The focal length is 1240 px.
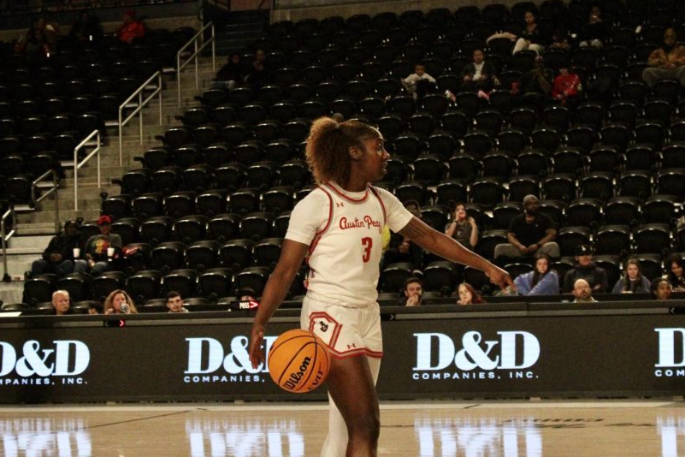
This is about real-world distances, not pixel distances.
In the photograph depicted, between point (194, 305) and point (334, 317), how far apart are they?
10632 millimetres

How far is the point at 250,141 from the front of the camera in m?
20.5

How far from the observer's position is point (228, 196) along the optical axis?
63.0ft

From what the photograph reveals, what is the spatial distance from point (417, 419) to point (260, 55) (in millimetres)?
13385

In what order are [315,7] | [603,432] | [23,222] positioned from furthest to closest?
[315,7] → [23,222] → [603,432]

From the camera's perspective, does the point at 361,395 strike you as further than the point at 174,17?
No

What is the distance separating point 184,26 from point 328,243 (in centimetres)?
2250

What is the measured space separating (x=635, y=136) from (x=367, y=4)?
9137mm

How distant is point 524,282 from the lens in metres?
14.4

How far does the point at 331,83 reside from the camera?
842 inches

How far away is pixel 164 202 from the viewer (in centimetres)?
1948

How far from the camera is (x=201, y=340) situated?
45.4 ft

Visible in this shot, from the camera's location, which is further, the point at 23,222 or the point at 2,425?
the point at 23,222

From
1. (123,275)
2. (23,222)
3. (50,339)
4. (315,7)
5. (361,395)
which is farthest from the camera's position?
(315,7)

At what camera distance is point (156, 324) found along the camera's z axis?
14.0m

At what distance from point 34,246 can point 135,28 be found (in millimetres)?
7377

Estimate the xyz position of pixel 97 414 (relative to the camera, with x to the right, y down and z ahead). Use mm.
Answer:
(-2569, 1948, 12966)

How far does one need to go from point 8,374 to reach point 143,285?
9.13 ft

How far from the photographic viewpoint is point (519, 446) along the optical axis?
8.80 meters

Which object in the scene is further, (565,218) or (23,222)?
(23,222)

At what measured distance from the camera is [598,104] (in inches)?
743

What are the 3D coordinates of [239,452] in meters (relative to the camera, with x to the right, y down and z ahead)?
(-0.74, 1.60, 8.86)

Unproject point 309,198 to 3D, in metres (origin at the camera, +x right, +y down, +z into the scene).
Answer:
(-0.14, -0.12, 5.08)
